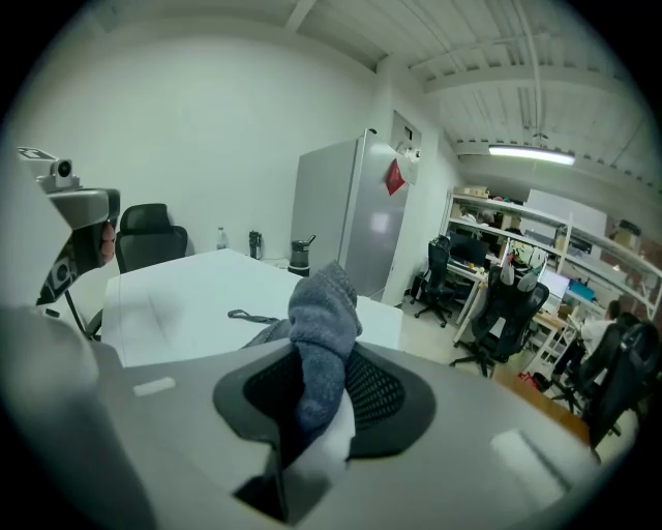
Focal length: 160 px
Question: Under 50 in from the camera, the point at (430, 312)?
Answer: no

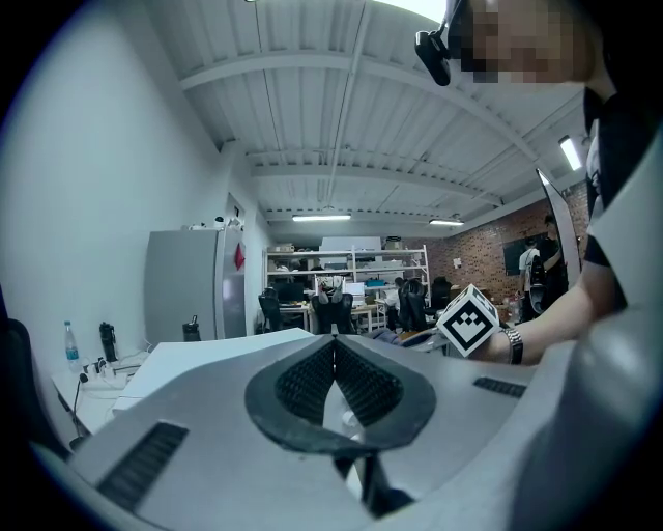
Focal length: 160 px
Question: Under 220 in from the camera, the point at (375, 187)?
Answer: yes

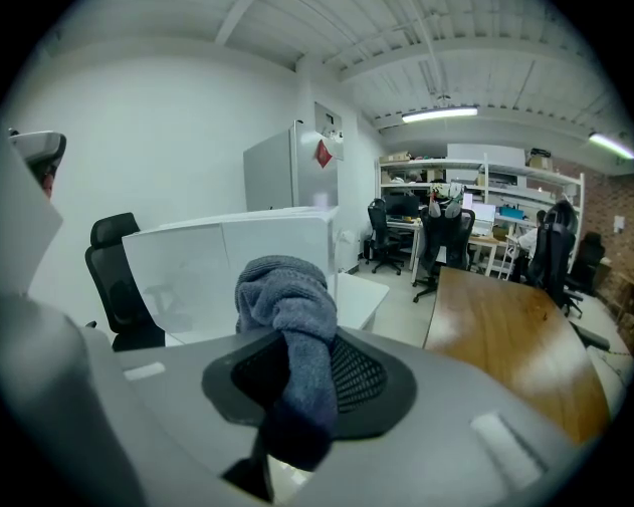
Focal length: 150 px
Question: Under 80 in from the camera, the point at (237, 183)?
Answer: yes

